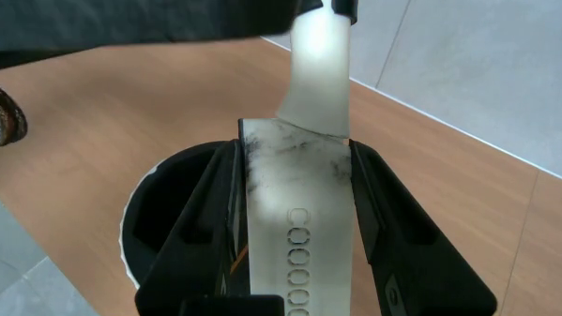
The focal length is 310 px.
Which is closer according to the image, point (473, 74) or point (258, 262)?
point (258, 262)

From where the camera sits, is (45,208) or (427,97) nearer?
(45,208)

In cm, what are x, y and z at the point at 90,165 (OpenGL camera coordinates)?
(-30.5, -1.2, -48.1)

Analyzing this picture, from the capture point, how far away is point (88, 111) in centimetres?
56.1

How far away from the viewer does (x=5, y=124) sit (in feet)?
0.32

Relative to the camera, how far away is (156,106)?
0.58 m

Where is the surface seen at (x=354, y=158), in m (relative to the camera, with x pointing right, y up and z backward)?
(0.028, 0.000, -0.117)

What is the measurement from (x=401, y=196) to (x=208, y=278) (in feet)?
0.20

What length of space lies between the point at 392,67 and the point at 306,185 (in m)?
0.56

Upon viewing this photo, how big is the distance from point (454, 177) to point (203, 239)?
0.54 metres

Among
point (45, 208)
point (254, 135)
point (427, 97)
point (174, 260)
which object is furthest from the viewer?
point (427, 97)

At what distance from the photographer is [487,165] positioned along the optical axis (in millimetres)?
548

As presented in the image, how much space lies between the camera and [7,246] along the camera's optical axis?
1.00m

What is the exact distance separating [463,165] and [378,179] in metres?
0.52

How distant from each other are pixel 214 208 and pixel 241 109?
1.701 feet

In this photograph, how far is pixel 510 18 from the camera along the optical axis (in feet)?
1.48

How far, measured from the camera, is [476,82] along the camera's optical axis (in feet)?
1.74

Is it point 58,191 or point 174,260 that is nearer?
point 174,260

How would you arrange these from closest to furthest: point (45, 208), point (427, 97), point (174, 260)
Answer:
point (174, 260), point (45, 208), point (427, 97)

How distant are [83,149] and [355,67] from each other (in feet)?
1.78

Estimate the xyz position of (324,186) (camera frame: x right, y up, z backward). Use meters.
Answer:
(0.017, -0.011, -0.120)

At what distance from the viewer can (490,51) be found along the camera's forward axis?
49.1cm

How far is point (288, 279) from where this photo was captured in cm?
12.7
